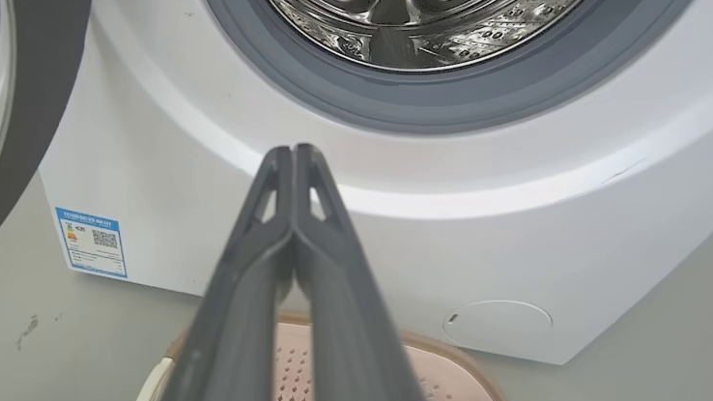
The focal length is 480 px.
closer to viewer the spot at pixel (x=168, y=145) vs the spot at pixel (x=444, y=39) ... the spot at pixel (x=168, y=145)
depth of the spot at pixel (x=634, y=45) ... 13.5 inches
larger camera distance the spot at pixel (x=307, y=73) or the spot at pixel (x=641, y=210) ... the spot at pixel (x=641, y=210)
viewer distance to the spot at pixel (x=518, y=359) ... 25.7 inches
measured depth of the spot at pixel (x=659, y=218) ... 17.3 inches
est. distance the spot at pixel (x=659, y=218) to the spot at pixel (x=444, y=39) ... 15.4 inches
